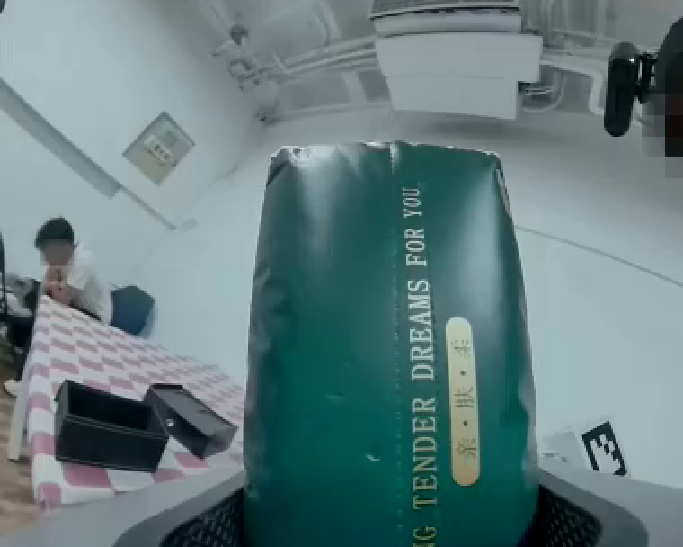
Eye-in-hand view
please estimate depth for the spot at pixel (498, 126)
1.63 metres or so.
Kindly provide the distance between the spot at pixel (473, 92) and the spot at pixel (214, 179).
They're about 2.54 metres apart.
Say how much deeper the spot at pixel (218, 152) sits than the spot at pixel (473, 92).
I'd say 1.39 metres.
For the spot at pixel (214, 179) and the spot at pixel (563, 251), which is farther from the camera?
Probably the spot at pixel (214, 179).
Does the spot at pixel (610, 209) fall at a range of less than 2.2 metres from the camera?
yes
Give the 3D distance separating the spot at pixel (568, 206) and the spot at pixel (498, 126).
About 0.84 metres, straight-line.
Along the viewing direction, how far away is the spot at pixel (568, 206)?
Its depth is about 1.12 metres.
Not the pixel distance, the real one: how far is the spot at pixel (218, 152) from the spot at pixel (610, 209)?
My estimate is 3.34 metres.
